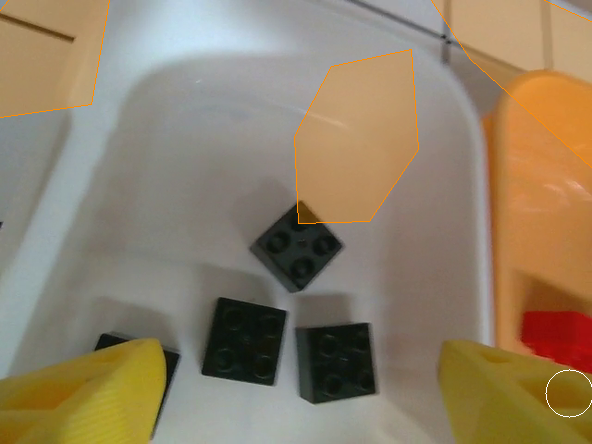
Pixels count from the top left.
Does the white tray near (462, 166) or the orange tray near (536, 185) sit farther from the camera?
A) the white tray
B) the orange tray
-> B
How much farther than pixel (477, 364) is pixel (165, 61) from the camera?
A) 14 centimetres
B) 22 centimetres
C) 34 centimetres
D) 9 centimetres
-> D
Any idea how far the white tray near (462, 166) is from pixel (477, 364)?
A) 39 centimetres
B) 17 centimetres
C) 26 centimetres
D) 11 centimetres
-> D
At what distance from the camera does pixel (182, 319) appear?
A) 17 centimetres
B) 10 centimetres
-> A
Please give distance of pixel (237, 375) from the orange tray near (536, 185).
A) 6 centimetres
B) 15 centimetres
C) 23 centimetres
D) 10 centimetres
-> C
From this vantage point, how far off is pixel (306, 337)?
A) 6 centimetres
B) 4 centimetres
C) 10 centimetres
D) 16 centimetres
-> D
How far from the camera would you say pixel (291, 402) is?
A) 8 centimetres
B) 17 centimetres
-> B
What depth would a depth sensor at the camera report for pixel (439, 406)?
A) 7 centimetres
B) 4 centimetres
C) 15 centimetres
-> C
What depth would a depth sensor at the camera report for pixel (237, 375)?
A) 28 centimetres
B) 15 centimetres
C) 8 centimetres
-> B
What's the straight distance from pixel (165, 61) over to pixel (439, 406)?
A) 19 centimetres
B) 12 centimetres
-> A
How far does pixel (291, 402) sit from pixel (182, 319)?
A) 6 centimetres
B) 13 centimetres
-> A
